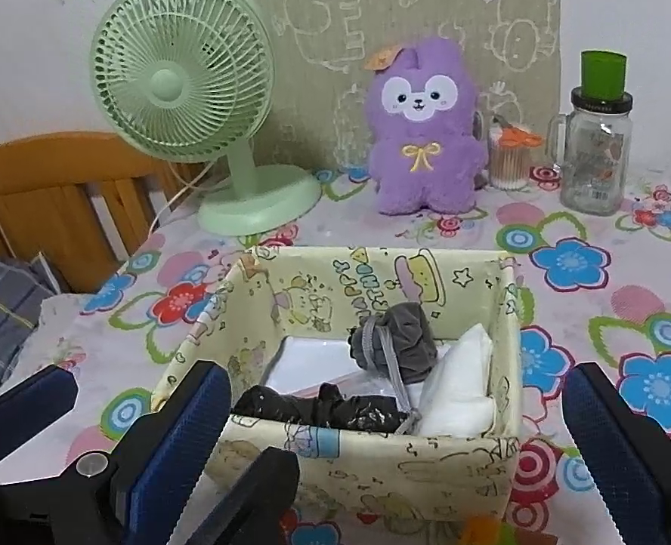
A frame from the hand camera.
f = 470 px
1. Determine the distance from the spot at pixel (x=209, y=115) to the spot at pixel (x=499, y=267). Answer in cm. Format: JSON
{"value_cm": 32.7}
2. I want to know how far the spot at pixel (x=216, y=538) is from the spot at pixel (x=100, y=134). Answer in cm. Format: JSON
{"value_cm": 82.1}
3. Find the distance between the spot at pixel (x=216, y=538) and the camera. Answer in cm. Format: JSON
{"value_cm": 8.0}
